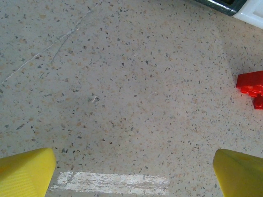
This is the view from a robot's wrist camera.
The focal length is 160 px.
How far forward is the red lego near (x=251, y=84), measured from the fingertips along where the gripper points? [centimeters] 11.8 cm.
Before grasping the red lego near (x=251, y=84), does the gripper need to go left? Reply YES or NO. NO.
